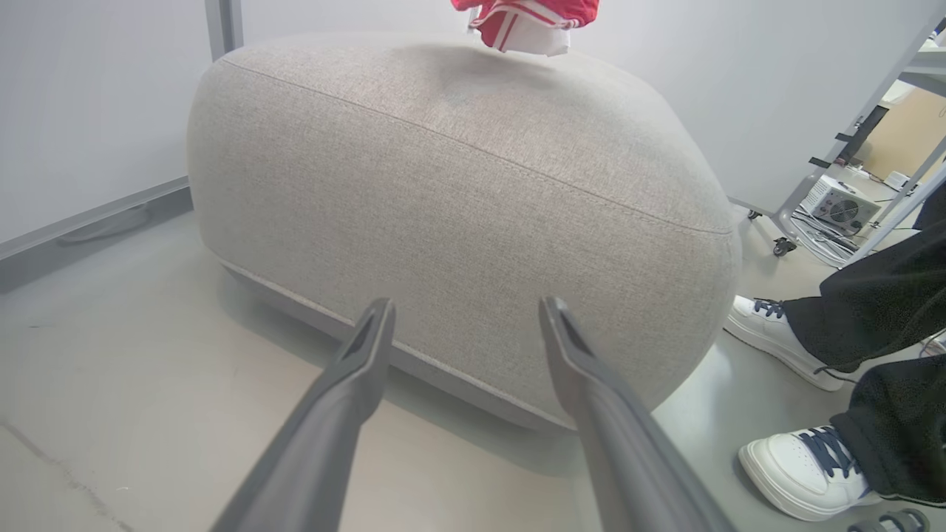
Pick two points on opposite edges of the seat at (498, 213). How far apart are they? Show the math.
Real span ≈ 52.3 cm
Opposite edges: (206, 70), (722, 323)
Span in the image = sqrt((722 - 206)^2 + (323 - 70)^2) = 575 px
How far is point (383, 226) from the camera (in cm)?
31.0
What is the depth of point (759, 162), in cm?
118.6
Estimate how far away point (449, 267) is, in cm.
30.8
